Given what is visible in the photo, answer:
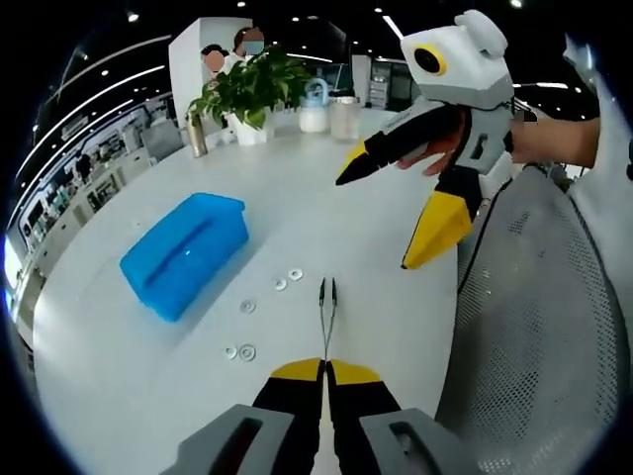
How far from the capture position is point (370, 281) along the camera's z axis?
0.726ft

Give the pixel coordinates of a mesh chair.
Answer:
(534, 328)

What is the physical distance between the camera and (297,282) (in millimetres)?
222

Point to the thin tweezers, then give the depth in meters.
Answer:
(334,295), 0.209 meters

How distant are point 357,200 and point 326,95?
0.517 m

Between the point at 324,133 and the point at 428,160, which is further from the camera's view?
the point at 324,133

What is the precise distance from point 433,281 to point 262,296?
191 mm

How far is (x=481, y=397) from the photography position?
0.123 metres

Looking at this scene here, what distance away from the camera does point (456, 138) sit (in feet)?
0.451

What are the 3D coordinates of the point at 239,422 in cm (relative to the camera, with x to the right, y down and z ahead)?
(-2.9, 5.3, 4.7)

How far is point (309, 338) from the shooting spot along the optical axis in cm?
18.0

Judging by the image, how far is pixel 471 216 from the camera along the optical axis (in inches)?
3.79

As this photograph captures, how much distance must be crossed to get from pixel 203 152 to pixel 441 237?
0.795 meters

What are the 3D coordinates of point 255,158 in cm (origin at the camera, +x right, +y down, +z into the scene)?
(-19.3, -26.0, 48.7)

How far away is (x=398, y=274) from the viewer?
22.7 cm

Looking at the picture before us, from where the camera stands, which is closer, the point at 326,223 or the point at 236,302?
the point at 236,302

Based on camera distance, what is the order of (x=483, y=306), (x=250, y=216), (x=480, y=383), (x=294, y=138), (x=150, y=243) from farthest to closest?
(x=294, y=138), (x=250, y=216), (x=150, y=243), (x=483, y=306), (x=480, y=383)

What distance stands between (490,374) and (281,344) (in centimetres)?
21.0

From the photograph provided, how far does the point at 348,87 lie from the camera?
1.468 meters

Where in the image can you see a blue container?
(183, 252)
